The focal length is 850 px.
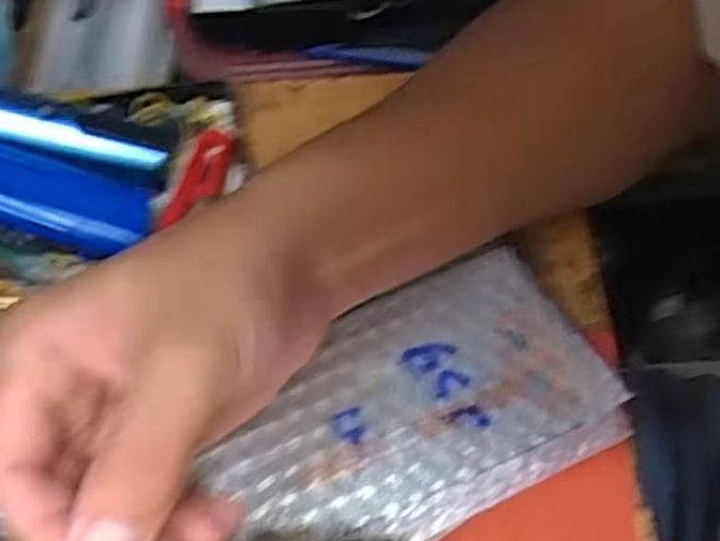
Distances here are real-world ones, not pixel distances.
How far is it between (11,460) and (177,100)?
23.6 cm

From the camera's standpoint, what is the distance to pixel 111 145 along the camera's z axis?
378 millimetres

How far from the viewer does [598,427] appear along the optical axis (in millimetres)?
325

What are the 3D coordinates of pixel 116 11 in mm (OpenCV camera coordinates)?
(-165, -173, 584)

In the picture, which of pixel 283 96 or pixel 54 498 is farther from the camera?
pixel 283 96

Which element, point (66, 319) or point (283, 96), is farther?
point (283, 96)

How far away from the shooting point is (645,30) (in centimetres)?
36.2

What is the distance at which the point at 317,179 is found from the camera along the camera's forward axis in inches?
11.08

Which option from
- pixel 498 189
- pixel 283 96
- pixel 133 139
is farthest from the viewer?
pixel 283 96

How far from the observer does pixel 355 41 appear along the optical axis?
476mm

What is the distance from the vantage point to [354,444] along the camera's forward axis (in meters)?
0.313

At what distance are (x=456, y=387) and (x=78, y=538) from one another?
6.37 inches

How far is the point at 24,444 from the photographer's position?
226 millimetres

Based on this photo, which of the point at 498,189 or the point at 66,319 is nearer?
the point at 66,319

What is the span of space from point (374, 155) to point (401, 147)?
12 mm

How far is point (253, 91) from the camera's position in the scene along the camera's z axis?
0.433 m

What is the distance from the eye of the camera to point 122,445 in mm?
213

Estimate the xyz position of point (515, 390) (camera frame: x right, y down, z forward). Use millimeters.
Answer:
(60, 47, 330)

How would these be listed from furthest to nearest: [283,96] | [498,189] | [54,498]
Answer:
1. [283,96]
2. [498,189]
3. [54,498]

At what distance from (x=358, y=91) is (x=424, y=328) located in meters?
0.156

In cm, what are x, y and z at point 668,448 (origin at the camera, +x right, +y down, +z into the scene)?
(18.3, 10.7, 50.7)

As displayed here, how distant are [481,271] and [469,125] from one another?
6.2 cm

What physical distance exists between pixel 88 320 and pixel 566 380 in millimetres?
189
